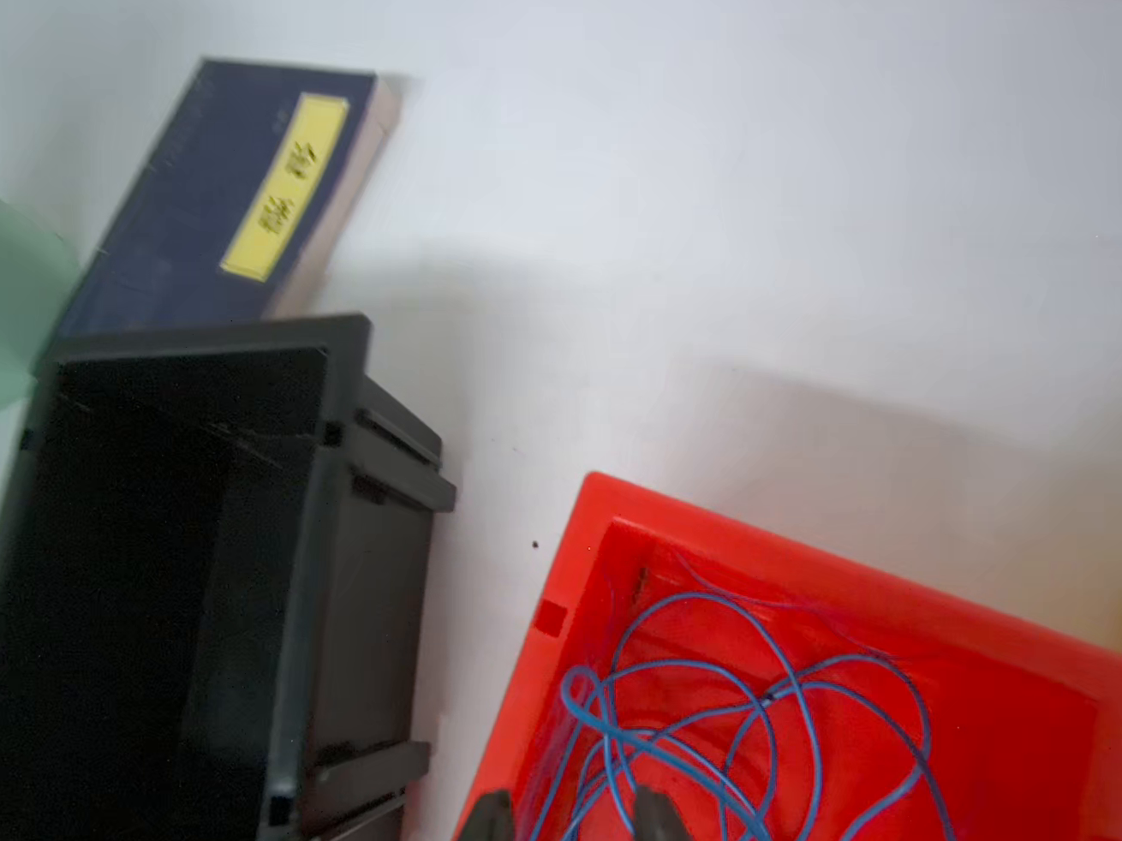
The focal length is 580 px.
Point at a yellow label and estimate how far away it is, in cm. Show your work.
Position in the image: (319, 116)
Edges: (243, 276), (331, 96)
Apparent span = √((331 − 243)² + (276 − 96)²) = 200 px
Real span ≈ 9.3 cm
Distance from the camera = focal length × real span / apparent span = 580 × 9.3 / 200 = 27.0 cm
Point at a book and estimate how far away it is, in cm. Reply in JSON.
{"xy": [233, 215], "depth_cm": 28.0}
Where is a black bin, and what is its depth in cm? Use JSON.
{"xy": [176, 761], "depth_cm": 22.6}
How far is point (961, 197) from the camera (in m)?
0.216
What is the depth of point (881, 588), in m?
0.120
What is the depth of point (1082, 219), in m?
0.205
